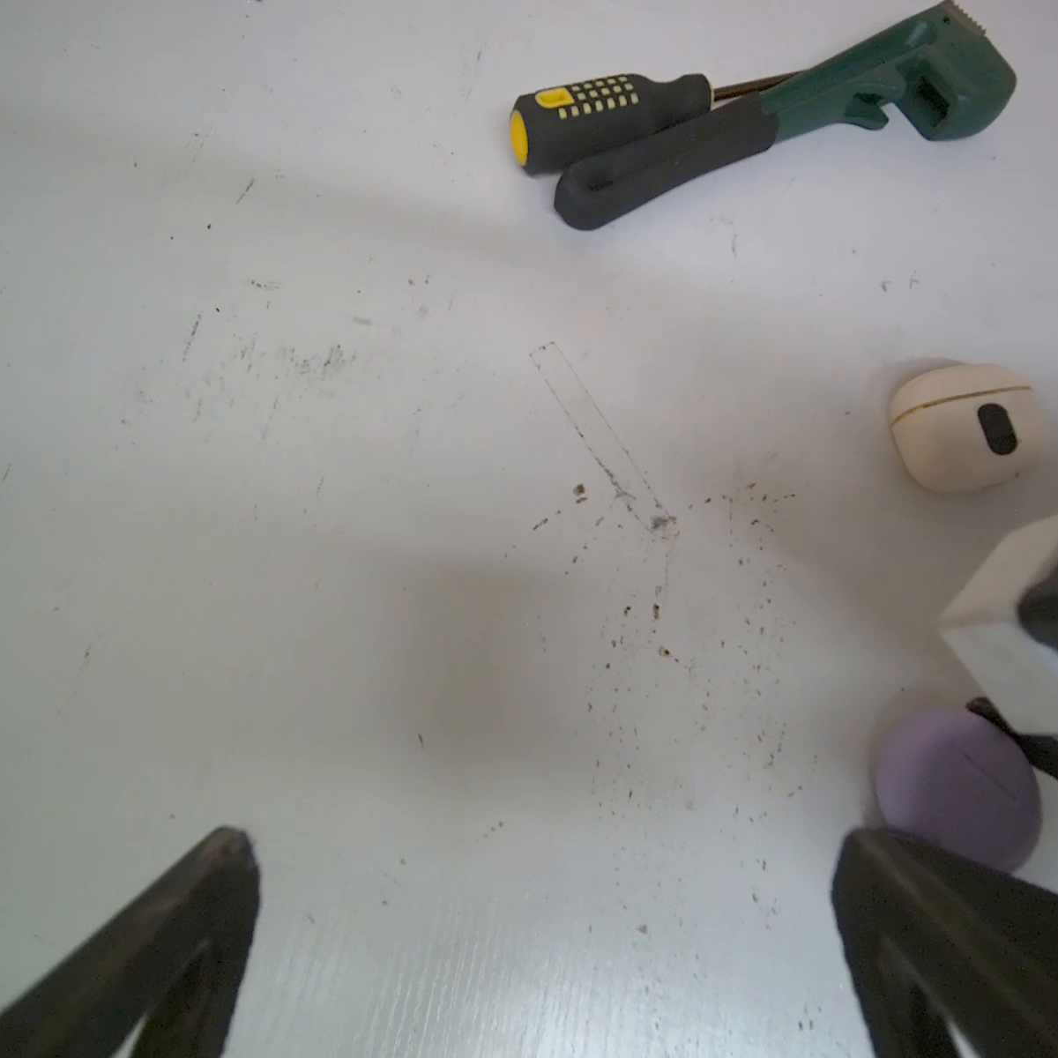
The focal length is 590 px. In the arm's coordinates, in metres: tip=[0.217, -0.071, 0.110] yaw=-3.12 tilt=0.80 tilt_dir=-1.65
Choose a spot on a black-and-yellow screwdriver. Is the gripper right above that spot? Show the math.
Black-and-yellow screwdriver: pixel (605, 115)
Where the gripper would land: (510, 804)
Gap right in the image: about 0.033 m
Gap up in the image: about 0.245 m
Image right, in the arm's axes = (cos(yaw), sin(yaw)) = (cos(-3.12), sin(-3.12)) = (-1.000, -0.022)
Image up, in the arm's axes = (-sin(yaw), cos(yaw)) = (0.022, -1.000)
Move = gap right * image right + gap up * image up = 0.033 * (-1.000, -0.022) + 0.245 * (0.022, -1.000) = (-0.028, -0.246) m
Goal = tip + move = (0.217, -0.071) + (-0.028, -0.246) = (0.189, -0.317) m
Distance to move = sqrt((-0.028)^2 + (-0.246)^2) = 0.248 m
Lined up (within 0.02 m)? 0.248 >= 0.02, so no
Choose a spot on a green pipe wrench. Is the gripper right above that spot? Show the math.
Green pipe wrench: pixel (885, 91)
Where the gripper would land: (510, 804)
Gap right in the image: about 0.164 m
Gap up in the image: about 0.279 m
Image right, in the arm's axes = (cos(yaw), sin(yaw)) = (cos(-3.12), sin(-3.12)) = (-1.000, -0.022)
Image up, in the arm's axes = (-sin(yaw), cos(yaw)) = (0.022, -1.000)
Move = gap right * image right + gap up * image up = 0.164 * (-1.000, -0.022) + 0.279 * (0.022, -1.000) = (-0.158, -0.283) m
Goal = tip + move = (0.217, -0.071) + (-0.158, -0.283) = (0.059, -0.354) m
Distance to move = sqrt((-0.158)^2 + (-0.283)^2) = 0.324 m
Lined up (within 0.02 m)? 0.324 >= 0.02, so no
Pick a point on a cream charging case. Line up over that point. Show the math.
Cream charging case: pixel (964, 426)
Where the gripper would land: (510, 804)
Gap right in the image: about 0.163 m
Gap up in the image: about 0.120 m
Image right, in the arm's axes = (cos(yaw), sin(yaw)) = (cos(-3.12), sin(-3.12)) = (-1.000, -0.022)
Image up, in the arm's axes = (-sin(yaw), cos(yaw)) = (0.022, -1.000)
Move = gap right * image right + gap up * image up = 0.163 * (-1.000, -0.022) + 0.120 * (0.022, -1.000) = (-0.160, -0.124) m
Goal = tip + move = (0.217, -0.071) + (-0.160, -0.124) = (0.057, -0.195) m
Distance to move = sqrt((-0.160)^2 + (-0.124)^2) = 0.202 m
Lined up already (within 0.02 m)? 0.202 >= 0.02, so no
